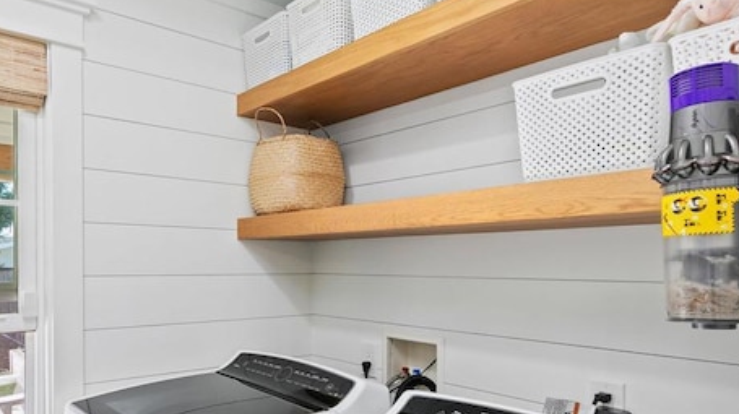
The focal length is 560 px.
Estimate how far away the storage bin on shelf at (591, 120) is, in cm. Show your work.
Edge pixels: (514, 109), (668, 109)
True size ≈ 31.5 cm
Size in pixels = 668 - 514 = 154 px
Depth = focal length · true size / size in pixels = 560 · 31.5 / 154 = 114.5 cm
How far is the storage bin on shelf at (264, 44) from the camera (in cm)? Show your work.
Edge pixels: (285, 10), (248, 88)
True size ≈ 31.1 cm
Size in pixels = √((285 - 248)² + (88 - 10)²) = 86 px
Depth = focal length · true size / size in pixels = 560 · 31.1 / 86 = 202.5 cm
